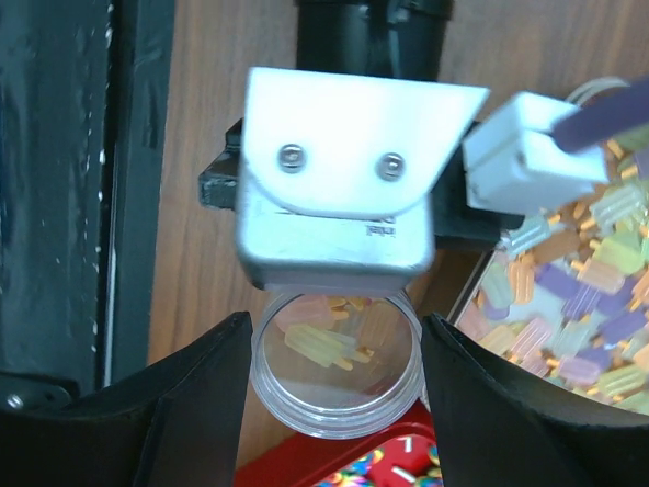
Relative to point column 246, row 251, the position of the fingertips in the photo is lower.
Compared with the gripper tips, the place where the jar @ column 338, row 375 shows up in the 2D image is lower.
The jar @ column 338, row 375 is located 48 mm from the end effector's fingertips.
